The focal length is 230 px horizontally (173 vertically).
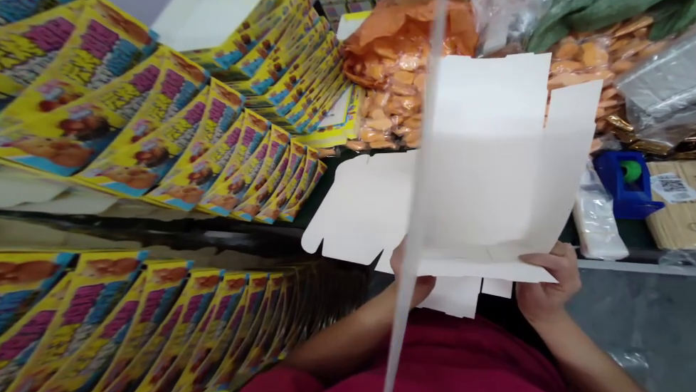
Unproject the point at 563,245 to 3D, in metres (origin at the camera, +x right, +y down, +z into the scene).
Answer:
(0.230, 0.074, 0.193)

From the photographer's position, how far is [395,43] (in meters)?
0.526

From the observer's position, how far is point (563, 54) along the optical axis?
35.7 centimetres

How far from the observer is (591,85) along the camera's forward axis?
5.91 inches

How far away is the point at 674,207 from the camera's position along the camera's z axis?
0.241 m

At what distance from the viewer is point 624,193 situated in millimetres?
264

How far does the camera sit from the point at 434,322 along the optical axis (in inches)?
13.69

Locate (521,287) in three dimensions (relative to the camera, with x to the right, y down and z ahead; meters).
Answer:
(0.198, 0.144, 0.222)

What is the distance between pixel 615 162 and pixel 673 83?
18.8 cm

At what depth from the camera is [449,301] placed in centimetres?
33.8

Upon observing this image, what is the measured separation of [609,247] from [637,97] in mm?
373

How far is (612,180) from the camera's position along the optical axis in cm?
28.6

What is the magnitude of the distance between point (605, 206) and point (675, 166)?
7.70 inches

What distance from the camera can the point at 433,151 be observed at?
0.942 ft

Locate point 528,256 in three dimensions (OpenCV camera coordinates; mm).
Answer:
(184, 85, 195)
